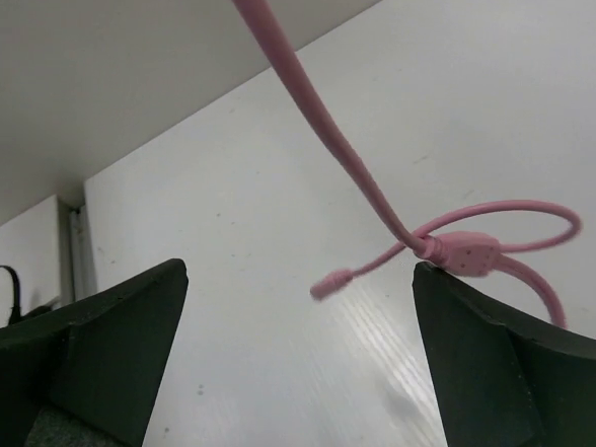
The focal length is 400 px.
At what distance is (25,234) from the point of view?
54.9 cm

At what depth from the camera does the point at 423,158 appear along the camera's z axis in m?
0.402

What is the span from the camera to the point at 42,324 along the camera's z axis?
88 mm

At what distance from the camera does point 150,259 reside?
1.489ft

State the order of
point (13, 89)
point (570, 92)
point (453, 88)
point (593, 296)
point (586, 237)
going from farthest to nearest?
point (13, 89)
point (453, 88)
point (570, 92)
point (586, 237)
point (593, 296)

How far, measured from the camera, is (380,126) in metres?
0.448

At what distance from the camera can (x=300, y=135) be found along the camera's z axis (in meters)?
0.486

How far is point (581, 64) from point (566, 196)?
0.175 m

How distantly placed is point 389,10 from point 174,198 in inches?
16.13

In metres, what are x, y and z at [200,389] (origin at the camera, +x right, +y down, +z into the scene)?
(-0.084, 0.143, 0.346)

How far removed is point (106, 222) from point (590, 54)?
1.950ft

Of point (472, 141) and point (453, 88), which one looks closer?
point (472, 141)

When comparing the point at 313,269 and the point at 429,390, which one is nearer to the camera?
the point at 429,390

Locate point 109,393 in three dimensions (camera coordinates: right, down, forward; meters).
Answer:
(-0.045, 0.041, 0.097)

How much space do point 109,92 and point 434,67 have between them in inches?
16.38

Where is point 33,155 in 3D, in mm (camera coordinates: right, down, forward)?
(-351, -90, 536)

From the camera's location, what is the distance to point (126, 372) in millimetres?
105

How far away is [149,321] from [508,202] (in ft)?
1.050

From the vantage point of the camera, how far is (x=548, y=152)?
355mm

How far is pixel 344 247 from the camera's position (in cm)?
37.5

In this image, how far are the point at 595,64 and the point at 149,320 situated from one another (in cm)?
48.6

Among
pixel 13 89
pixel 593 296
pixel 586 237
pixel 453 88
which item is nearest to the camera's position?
pixel 593 296

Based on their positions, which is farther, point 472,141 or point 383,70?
point 383,70
